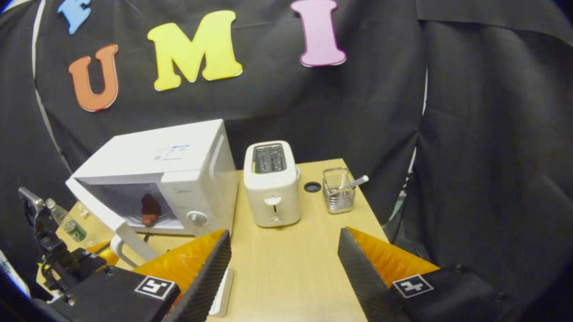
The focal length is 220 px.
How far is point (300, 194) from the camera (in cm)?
67.8
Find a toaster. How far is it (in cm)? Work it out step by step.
Location: (271, 184)
Edge pixels: (244, 185), (298, 183)
Span in pixels = sqrt((298 - 244)^2 + (185 - 183)^2) = 54 px
Real span ≈ 12.7 cm
Distance from the camera = focal length * real span / span in pixels = 220 * 12.7 / 54 = 51.7 cm
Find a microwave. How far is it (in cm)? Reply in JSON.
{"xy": [178, 161], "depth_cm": 43.7}
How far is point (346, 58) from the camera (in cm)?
74.1
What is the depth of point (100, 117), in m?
0.764
